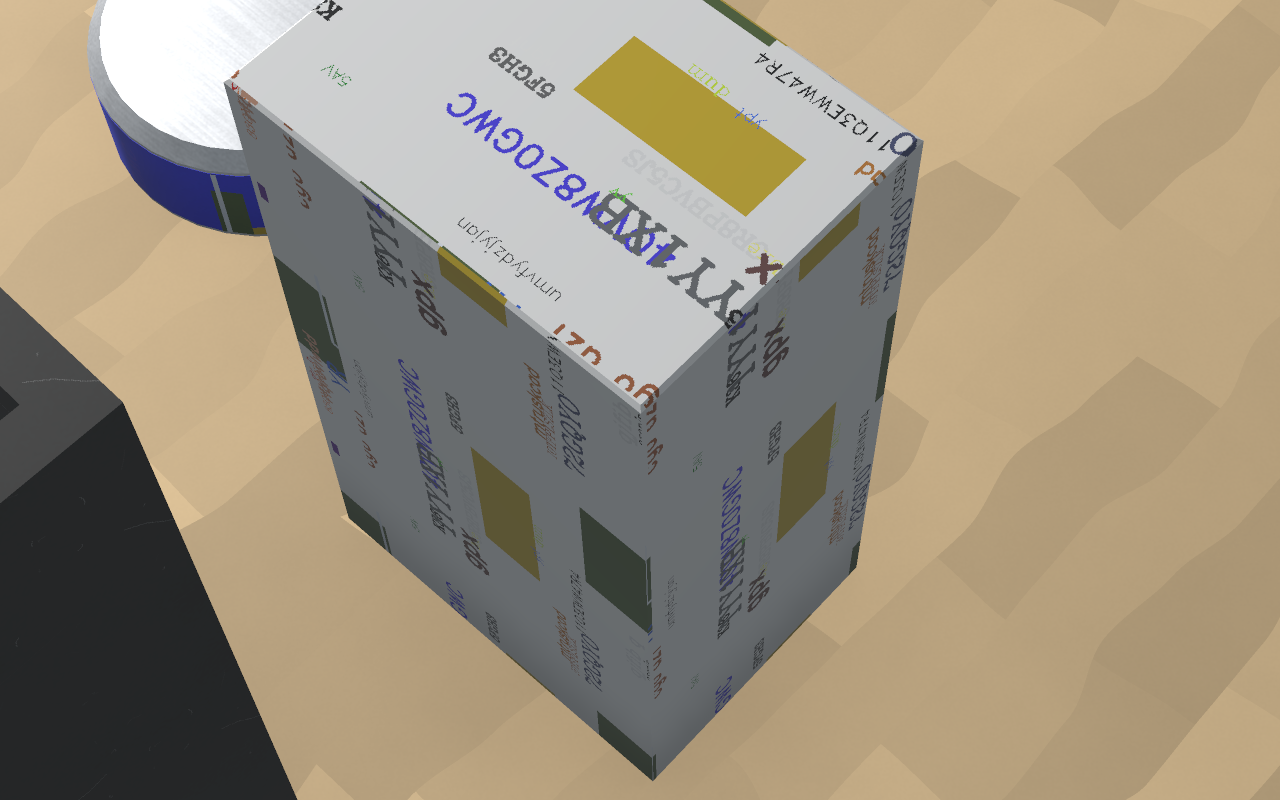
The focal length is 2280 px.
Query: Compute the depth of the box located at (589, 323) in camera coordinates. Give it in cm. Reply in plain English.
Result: Somewhere near 35.9 centimetres.
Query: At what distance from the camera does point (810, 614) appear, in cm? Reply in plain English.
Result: It's roughly 51.5 centimetres from the lens.
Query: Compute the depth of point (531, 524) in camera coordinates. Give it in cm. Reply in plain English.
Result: Close to 43.1 centimetres.
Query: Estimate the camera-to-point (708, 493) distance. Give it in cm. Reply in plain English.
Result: 40.3 centimetres from the camera.
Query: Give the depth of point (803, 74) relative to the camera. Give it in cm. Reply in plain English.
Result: The camera is 38.2 centimetres from point (803, 74).
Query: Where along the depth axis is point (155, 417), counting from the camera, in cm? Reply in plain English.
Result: Maybe 54.4 centimetres.
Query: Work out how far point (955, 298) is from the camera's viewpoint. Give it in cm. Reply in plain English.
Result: Around 55.7 centimetres.
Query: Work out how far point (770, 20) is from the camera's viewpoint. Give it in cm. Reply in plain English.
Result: Estimated at 59.9 centimetres.
